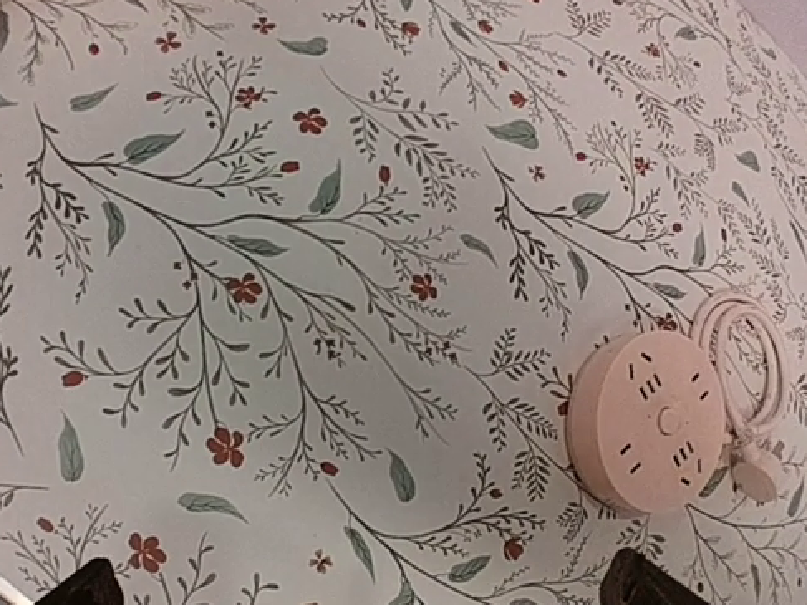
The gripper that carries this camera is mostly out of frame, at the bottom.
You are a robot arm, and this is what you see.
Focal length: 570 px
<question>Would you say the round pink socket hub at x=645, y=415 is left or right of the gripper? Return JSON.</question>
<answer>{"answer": "right"}</answer>
